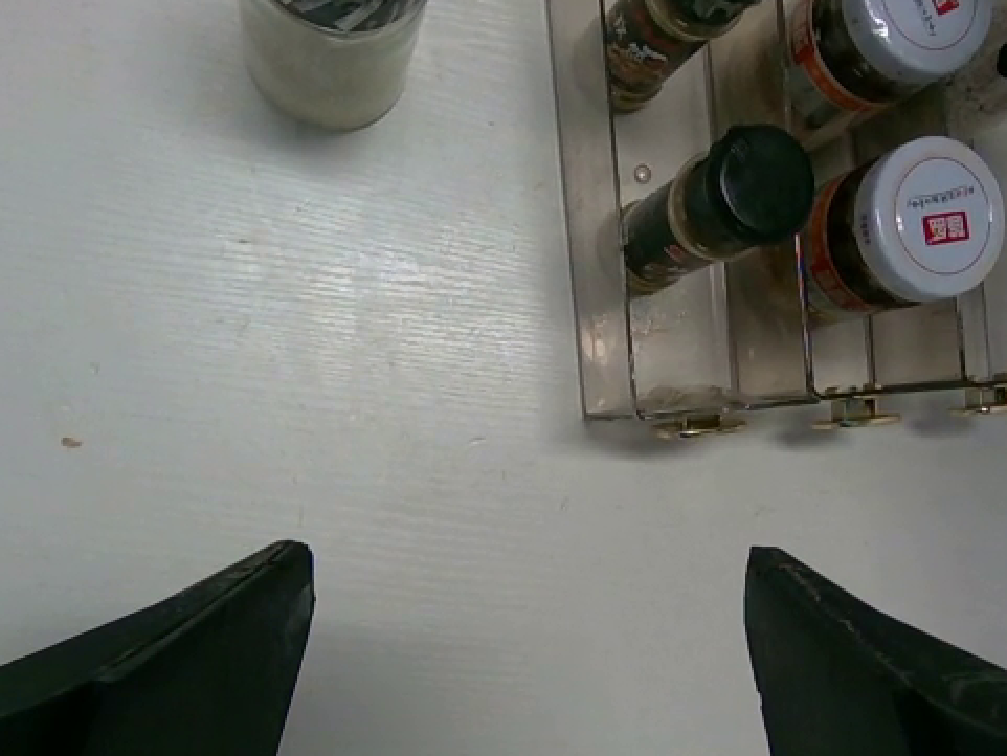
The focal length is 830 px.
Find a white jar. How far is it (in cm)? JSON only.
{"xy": [329, 24], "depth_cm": 25.0}
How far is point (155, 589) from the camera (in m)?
0.32
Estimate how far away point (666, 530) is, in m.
0.39
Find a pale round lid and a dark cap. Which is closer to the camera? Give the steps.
Pale round lid: at (930, 212), depth ~ 30.7 cm
Dark cap: at (758, 185), depth ~ 27.3 cm
Comparison: 27.3 < 30.7
Closer: dark cap
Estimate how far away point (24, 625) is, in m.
0.31
